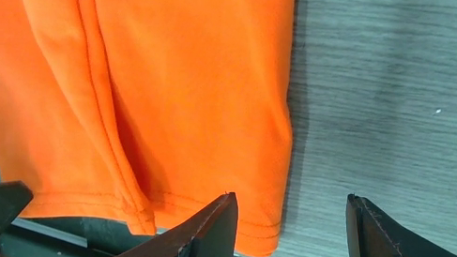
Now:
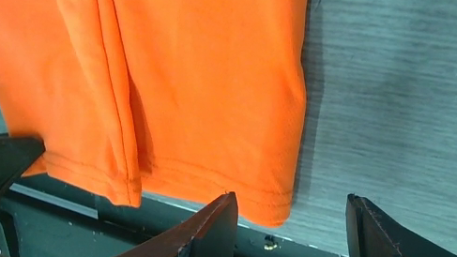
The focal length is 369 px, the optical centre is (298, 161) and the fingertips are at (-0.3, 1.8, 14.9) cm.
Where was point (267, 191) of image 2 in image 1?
[256, 224]
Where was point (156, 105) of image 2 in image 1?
[148, 141]
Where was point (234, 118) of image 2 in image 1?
[223, 154]
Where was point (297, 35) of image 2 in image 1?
[283, 76]
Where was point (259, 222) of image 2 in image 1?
[249, 253]
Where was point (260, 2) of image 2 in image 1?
[246, 46]
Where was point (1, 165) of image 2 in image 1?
out of view
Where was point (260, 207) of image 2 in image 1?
[250, 239]
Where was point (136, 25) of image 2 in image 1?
[126, 65]
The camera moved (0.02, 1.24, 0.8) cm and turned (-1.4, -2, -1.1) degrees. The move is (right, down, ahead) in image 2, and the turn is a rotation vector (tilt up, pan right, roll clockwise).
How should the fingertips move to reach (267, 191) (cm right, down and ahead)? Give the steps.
Match in image 1: (256, 224)
Lens distortion: small
Corrected for the turn = (256, 224) rotated by (1.4, 2, 1.1) degrees = (268, 214)
Shift in y = 214 - 191 = 23 px
Pixels from centre = 214 - 161 = 53 px
Depth = (focal length * move down - pixels from centre * move ahead) / shift = (369 * 1.24 - 53 * 0.8) / 23 = (457.56 - 42.4) / 23 = 415.16 / 23 = 18.1 cm
Right of the camera = (x - centre x) * depth / focal length = (267 - 298) * 18.1 / 369 = -1.5 cm
Down from the camera = (y - centre y) * depth / focal length = (191 - 161) * 18.1 / 369 = 1.5 cm
Offset = (right, down, depth) - fingertips = (-1.5, 1.5, 18.1) - (-0.3, 1.8, 14.9) = (-1.2, -0.3, 3.2) cm
If I closed now, would that point be between the fingertips? no
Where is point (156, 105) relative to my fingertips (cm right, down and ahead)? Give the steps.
Match in image 1: (148, 141)
Lens distortion: small
Corrected for the turn = (148, 141) rotated by (1.4, 2, 1.1) degrees = (163, 130)
Shift in y = 130 - 105 = 25 px
Pixels from centre = 130 - 161 = -31 px
Depth = (focal length * move down - pixels from centre * move ahead) / shift = (369 * 1.24 - (-31) * 0.8) / 25 = (457.56 - (-24.8)) / 25 = 482.36 / 25 = 19.3 cm
Right of the camera = (x - centre x) * depth / focal length = (156 - 298) * 19.3 / 369 = -7.4 cm
Down from the camera = (y - centre y) * depth / focal length = (105 - 161) * 19.3 / 369 = -2.9 cm
Offset = (right, down, depth) - fingertips = (-7.4, -2.9, 19.3) - (-0.3, 1.8, 14.9) = (-7.1, -4.7, 4.4) cm
If I closed now, would that point be between the fingertips? no
